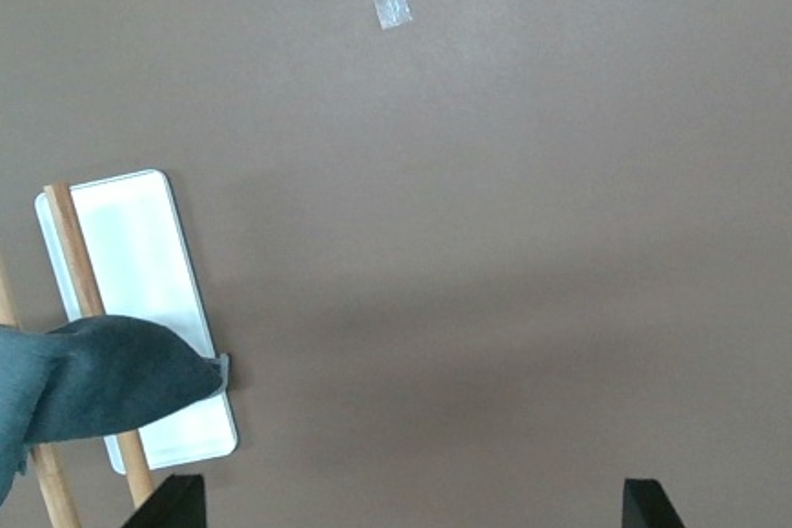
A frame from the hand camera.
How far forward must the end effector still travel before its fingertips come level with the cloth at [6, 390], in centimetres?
Around 23.9 centimetres forward.
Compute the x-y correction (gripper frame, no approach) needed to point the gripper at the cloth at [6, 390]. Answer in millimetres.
Go 256 millimetres left and 56 millimetres down.
